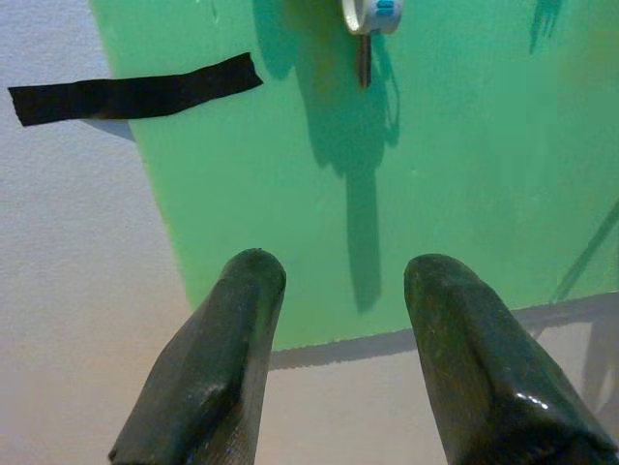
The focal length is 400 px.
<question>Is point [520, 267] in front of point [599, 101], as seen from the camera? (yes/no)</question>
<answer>no</answer>
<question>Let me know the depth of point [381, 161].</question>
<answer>18.9 centimetres</answer>
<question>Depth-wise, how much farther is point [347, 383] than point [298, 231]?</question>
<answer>8.5 centimetres</answer>
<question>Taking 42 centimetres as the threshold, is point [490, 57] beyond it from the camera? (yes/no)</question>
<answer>no</answer>
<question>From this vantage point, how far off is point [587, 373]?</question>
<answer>34.2 centimetres</answer>
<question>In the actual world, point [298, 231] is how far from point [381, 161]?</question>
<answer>5.4 centimetres</answer>
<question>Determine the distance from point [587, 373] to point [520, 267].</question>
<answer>17.9 centimetres</answer>
